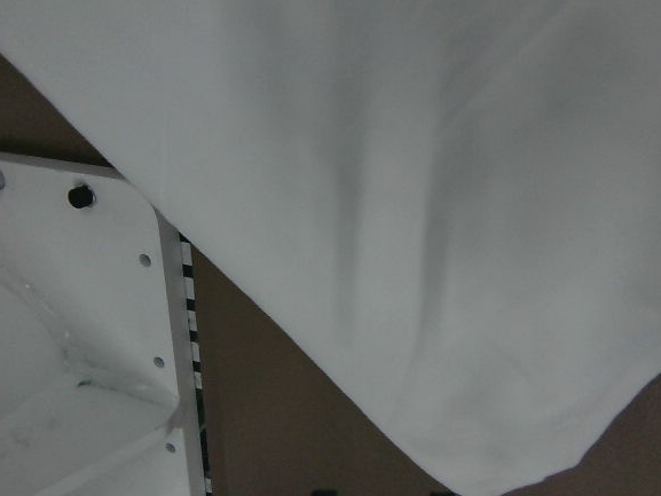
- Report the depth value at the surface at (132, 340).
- 322 mm.
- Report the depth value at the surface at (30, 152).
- 296 mm.
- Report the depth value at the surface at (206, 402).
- 314 mm.
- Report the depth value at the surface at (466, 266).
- 219 mm.
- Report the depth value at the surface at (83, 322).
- 334 mm.
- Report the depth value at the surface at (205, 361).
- 301 mm.
